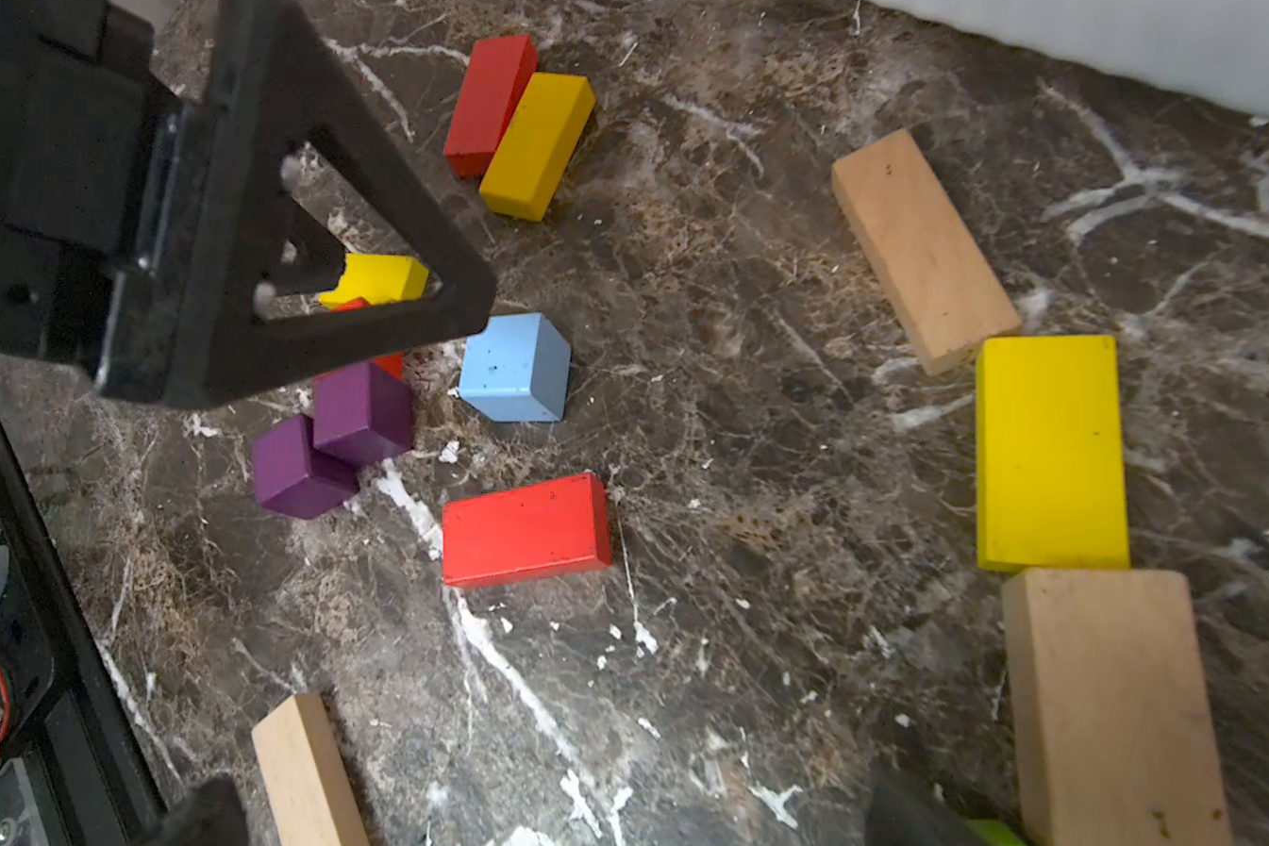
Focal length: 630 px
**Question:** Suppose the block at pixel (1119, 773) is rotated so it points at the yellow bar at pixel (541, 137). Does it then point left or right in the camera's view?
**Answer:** left

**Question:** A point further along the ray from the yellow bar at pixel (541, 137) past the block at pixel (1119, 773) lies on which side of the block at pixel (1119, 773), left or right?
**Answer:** right

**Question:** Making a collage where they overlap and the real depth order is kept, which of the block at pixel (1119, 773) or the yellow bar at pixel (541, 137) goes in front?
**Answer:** the block

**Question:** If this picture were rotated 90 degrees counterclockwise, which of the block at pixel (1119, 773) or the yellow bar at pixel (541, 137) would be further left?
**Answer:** the yellow bar

